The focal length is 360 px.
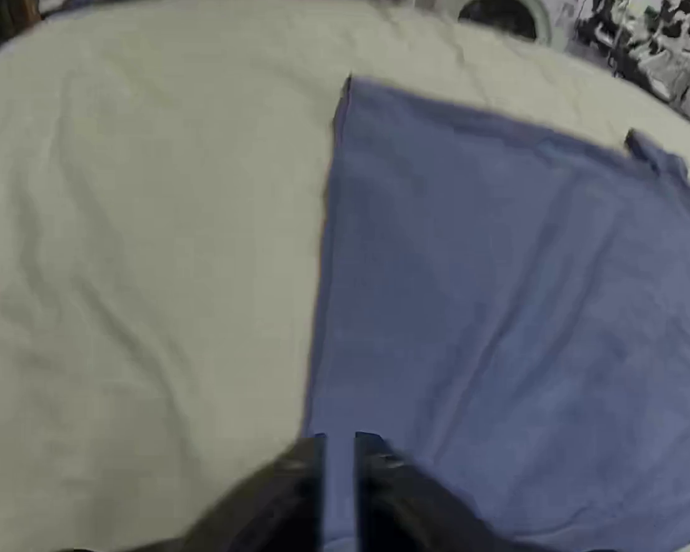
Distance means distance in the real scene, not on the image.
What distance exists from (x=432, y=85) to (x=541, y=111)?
0.164 metres

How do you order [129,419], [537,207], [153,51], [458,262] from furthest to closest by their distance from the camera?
[153,51] > [537,207] > [458,262] > [129,419]

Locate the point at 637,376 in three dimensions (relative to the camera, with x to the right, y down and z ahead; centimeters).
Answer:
(21.7, 7.4, 19.9)

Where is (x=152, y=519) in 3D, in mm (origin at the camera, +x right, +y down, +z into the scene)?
(-80, 103, 113)

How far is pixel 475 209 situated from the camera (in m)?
0.257

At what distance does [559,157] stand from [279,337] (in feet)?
1.150

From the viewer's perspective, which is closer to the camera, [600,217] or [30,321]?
[30,321]

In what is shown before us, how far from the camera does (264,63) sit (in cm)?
33.9

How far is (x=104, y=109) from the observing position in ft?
0.840

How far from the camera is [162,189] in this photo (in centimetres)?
21.4

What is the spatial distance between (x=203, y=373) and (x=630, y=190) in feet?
1.573

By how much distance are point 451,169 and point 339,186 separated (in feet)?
0.340

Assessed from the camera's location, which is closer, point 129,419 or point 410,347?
point 129,419

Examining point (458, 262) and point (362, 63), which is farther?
point (362, 63)

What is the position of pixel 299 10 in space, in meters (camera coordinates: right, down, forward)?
(-0.074, -0.454, 0.497)

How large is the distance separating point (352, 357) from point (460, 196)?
158 mm

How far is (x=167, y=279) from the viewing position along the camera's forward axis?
179mm

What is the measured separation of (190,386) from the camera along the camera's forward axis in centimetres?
15.0

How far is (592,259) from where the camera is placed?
254 millimetres

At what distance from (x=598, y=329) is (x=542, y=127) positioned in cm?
26.5

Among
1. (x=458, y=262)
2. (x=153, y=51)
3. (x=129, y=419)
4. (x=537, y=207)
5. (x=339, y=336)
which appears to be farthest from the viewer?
(x=153, y=51)

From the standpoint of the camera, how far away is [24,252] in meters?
0.165

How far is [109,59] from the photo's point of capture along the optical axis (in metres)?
0.317
